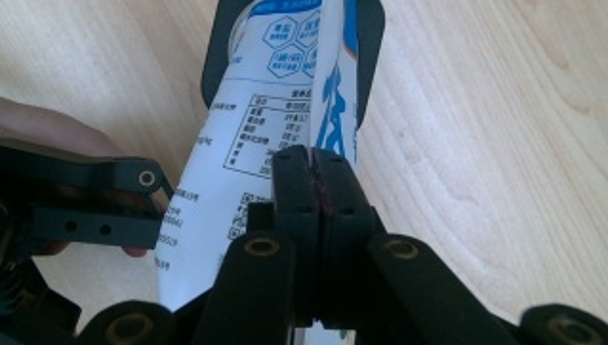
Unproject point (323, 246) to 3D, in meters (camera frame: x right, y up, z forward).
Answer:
(0.004, -0.014, 0.081)

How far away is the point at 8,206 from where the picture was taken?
0.11 metres

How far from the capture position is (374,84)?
0.27 meters

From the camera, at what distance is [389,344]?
0.07 meters

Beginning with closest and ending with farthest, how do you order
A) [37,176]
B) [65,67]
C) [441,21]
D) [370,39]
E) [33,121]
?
1. [37,176]
2. [33,121]
3. [370,39]
4. [65,67]
5. [441,21]

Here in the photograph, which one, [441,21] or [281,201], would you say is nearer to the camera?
[281,201]

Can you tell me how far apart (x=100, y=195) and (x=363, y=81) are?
117mm

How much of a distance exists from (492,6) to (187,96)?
204mm

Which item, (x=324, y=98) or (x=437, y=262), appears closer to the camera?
(x=437, y=262)

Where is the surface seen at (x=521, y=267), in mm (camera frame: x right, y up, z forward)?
(145, -64, 289)

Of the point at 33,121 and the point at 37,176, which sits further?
the point at 33,121

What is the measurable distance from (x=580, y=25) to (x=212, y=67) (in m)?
0.25

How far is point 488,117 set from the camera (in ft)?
0.92

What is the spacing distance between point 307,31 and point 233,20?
58 millimetres

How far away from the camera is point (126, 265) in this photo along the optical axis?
0.25 m

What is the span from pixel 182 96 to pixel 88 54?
62mm

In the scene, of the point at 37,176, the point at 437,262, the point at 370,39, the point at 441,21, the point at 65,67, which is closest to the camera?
the point at 437,262

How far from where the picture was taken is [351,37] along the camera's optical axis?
13.0 cm

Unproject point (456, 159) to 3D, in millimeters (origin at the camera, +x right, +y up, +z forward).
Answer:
(99, 9, 278)

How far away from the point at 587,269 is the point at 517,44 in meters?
0.16

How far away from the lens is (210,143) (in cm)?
12.3

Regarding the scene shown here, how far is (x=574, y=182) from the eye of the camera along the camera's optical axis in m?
0.29

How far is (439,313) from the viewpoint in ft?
0.19
